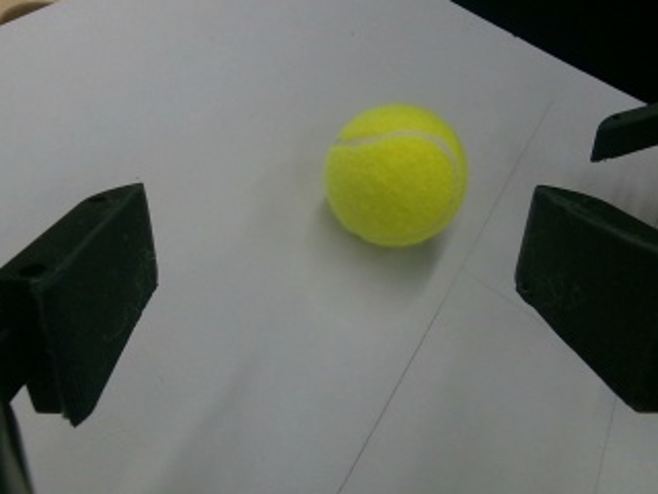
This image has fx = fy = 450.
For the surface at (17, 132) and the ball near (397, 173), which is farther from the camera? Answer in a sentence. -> It's the surface at (17, 132).
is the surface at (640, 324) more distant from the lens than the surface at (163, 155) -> no
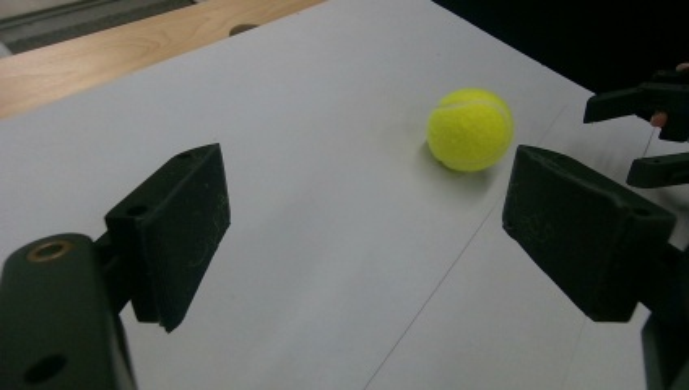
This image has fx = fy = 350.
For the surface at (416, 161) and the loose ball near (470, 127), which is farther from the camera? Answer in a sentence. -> It's the surface at (416, 161).
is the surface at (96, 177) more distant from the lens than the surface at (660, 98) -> no
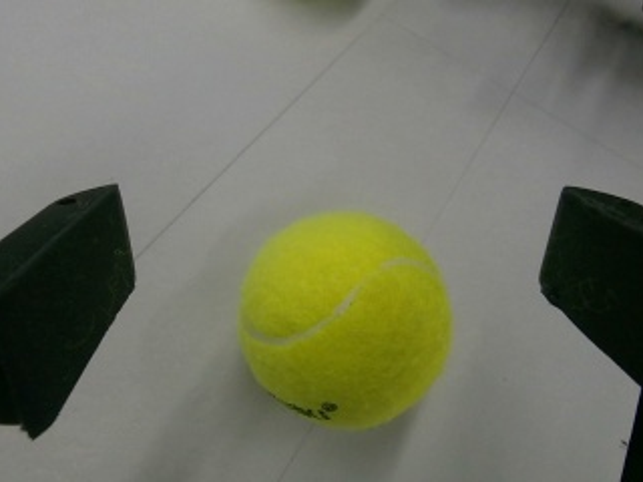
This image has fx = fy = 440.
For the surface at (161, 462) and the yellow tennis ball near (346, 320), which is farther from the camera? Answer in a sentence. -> It's the surface at (161, 462).
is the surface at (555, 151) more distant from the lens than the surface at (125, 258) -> yes
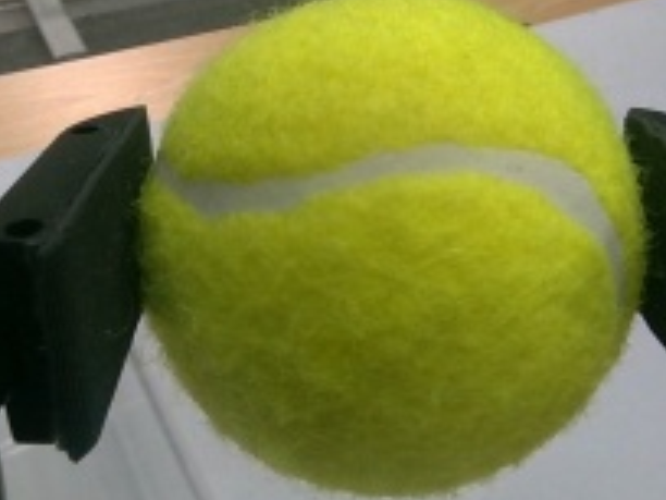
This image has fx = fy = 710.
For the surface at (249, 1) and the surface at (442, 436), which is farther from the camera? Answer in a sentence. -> It's the surface at (249, 1).
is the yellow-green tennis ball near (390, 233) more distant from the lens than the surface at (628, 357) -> no
